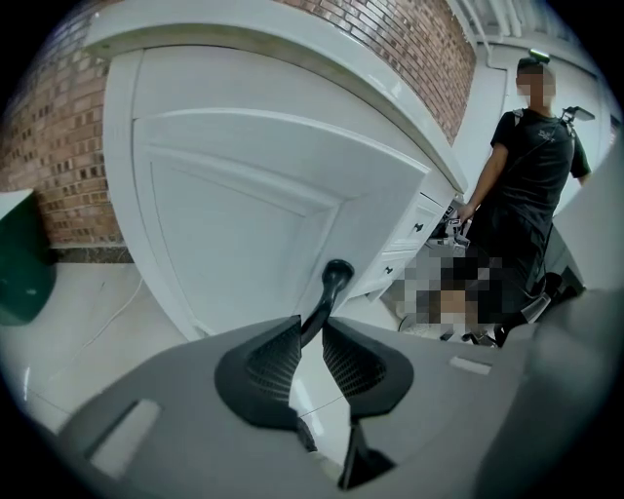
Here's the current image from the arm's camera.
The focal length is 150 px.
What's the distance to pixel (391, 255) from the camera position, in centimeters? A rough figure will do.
53 centimeters
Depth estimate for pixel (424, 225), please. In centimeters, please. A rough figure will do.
50 centimeters
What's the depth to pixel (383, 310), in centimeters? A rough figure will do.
83 centimeters
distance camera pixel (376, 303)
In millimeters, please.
863 millimeters
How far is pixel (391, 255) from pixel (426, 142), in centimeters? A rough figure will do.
41 centimeters
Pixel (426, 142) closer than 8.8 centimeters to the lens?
no
